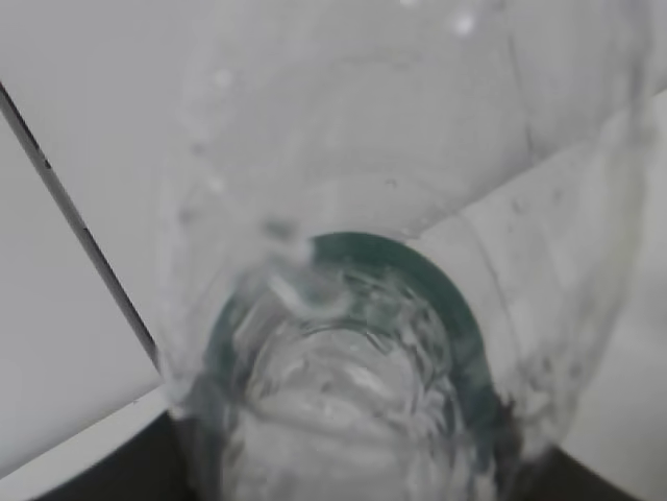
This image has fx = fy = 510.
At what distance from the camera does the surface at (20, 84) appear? roughly 0.302 m
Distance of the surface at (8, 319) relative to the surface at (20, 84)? roughly 0.148 m
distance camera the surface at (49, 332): roughly 0.346 m
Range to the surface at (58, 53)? roughly 0.307 m
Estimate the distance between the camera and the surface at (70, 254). roughly 0.339 m
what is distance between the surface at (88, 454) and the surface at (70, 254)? roughly 0.141 m
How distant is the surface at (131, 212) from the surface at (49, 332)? roughly 0.097 m
